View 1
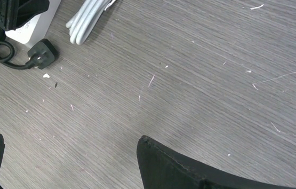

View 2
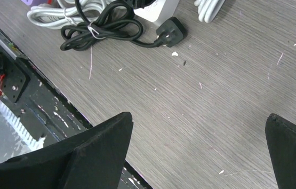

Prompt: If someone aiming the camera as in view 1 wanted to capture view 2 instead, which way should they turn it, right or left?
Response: Left

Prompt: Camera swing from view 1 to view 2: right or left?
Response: Left

